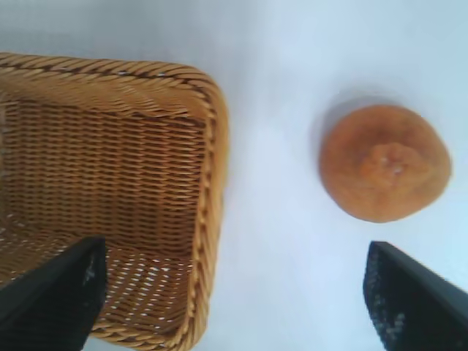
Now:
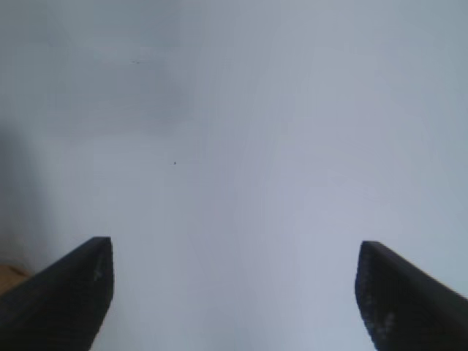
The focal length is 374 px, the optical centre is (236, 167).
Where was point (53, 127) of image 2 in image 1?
out of view
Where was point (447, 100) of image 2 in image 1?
out of view
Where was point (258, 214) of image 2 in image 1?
out of view
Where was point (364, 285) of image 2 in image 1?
on the gripper
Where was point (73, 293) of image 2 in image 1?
on the gripper
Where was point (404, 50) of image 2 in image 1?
out of view
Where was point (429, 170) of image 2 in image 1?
out of view
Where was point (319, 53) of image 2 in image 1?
out of view
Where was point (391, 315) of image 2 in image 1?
on the gripper
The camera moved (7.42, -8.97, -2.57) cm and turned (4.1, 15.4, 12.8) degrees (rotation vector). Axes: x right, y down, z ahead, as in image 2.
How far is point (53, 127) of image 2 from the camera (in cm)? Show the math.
Match in image 1: out of view, so can't triangulate
Estimated depth ~ 32.6 cm
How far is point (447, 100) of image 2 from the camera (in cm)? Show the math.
Match in image 1: out of view, so can't triangulate
Estimated depth ~ 33.6 cm
